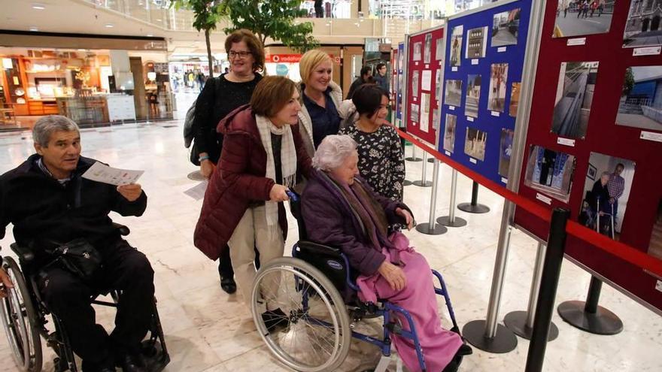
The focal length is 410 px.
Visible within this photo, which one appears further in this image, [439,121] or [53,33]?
[53,33]

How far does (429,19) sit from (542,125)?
49.4ft

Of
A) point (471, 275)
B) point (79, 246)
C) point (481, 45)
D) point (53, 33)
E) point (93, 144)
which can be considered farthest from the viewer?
point (53, 33)

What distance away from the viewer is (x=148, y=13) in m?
10.7

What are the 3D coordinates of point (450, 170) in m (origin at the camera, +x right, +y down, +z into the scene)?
(1.75, -0.23, 5.95)

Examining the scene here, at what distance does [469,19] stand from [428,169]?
3.87 meters

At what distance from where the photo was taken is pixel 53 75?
1402cm

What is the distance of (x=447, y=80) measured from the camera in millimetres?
2783

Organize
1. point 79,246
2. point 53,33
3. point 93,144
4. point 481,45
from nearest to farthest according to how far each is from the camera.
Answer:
point 79,246 → point 481,45 → point 93,144 → point 53,33

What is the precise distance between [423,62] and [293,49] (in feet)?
8.07

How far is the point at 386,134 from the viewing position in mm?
2439

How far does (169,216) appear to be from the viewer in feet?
13.7

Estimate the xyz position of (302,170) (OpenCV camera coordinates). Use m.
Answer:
(-0.16, -0.09, 2.32)

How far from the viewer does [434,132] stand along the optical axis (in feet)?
11.0

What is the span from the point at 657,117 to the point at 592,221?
0.43m

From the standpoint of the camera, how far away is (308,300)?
197 cm

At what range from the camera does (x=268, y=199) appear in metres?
1.94

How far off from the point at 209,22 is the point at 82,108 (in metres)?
9.21

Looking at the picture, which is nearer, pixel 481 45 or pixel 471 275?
pixel 481 45

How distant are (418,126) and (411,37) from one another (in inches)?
34.5

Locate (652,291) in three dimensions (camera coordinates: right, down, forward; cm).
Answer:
(100, 33, 127)

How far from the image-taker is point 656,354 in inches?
84.7
